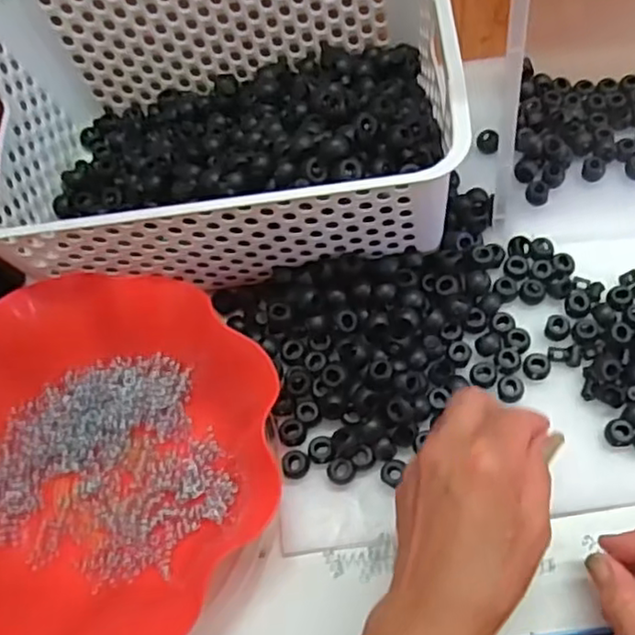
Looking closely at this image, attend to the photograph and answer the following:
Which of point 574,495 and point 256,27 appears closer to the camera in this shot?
point 574,495

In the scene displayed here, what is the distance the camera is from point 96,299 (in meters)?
0.43

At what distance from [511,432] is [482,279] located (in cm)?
15.4

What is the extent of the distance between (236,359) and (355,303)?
8.9 cm

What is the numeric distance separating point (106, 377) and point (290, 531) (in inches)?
6.15

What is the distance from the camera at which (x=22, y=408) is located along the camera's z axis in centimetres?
45.7

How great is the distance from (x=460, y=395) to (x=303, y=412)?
0.388 feet

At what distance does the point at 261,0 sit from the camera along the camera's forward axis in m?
0.50

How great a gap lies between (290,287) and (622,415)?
229 mm

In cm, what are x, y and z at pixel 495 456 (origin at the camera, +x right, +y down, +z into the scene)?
(8.0, 6.2, 28.4)

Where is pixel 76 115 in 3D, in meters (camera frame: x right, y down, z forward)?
(-0.182, -0.155, 0.566)

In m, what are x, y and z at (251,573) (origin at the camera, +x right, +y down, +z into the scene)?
(-0.038, 0.154, 0.396)

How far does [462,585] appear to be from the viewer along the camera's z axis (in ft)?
0.90

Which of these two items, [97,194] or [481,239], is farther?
[97,194]

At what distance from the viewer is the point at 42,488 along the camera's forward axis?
435 millimetres

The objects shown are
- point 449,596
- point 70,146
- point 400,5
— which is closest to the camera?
point 449,596

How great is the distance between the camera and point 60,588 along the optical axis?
40.4cm

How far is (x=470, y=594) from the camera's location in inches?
10.74

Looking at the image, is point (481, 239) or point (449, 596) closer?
point (449, 596)

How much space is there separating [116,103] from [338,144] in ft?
0.82

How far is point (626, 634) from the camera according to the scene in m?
0.30

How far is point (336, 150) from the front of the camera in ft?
1.31

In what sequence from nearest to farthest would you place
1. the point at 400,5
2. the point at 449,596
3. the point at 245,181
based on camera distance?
the point at 449,596 < the point at 245,181 < the point at 400,5
